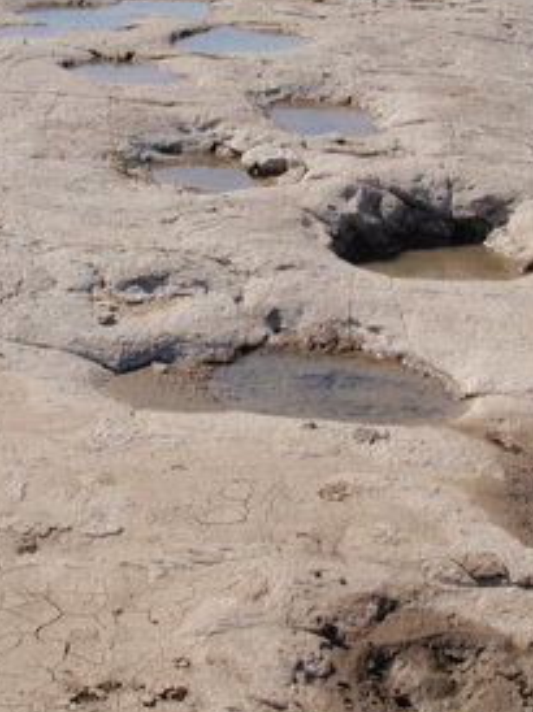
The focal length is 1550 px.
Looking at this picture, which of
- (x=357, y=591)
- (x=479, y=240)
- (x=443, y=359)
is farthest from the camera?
(x=479, y=240)

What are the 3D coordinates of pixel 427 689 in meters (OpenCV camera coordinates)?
(0.23, 0.47, 2.26)

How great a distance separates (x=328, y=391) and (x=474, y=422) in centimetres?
30

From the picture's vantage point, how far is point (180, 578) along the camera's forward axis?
2.42 metres

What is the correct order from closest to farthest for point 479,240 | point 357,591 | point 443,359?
point 357,591, point 443,359, point 479,240

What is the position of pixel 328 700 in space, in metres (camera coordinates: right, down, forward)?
(0.09, 0.48, 2.22)

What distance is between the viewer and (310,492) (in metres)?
2.67

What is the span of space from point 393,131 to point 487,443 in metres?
1.84

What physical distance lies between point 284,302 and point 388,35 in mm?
2561

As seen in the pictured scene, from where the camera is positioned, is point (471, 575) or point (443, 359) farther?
point (443, 359)

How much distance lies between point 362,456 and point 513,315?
75 cm

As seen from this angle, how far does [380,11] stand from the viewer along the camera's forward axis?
609 cm

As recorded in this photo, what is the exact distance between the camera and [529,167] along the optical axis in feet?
14.1

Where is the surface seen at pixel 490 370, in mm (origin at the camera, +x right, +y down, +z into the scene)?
(449, 27, 3145)

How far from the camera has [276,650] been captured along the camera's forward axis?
2.27 m

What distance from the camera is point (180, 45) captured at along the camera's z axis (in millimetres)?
5435

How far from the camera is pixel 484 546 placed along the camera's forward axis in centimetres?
254

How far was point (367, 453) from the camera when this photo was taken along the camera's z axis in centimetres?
281

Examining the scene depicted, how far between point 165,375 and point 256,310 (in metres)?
0.32

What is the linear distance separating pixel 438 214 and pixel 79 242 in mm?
996

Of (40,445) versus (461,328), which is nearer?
(40,445)

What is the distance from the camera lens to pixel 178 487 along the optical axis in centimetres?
265

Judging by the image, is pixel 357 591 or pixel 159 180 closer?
pixel 357 591
